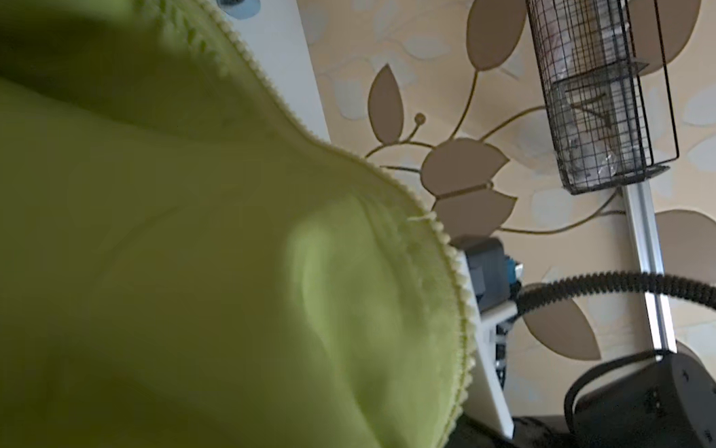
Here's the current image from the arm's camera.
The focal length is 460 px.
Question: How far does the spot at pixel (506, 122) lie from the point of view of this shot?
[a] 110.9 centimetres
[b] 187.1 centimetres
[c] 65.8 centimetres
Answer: c

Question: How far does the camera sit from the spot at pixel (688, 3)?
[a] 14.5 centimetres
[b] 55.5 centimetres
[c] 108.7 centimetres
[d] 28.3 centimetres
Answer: b

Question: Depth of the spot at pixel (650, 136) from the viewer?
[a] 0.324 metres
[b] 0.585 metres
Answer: b

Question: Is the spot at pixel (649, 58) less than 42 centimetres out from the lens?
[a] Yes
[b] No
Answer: b

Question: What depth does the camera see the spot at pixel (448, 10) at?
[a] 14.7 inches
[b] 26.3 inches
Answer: b

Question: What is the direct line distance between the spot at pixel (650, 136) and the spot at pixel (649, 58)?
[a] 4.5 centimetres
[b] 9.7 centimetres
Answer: b

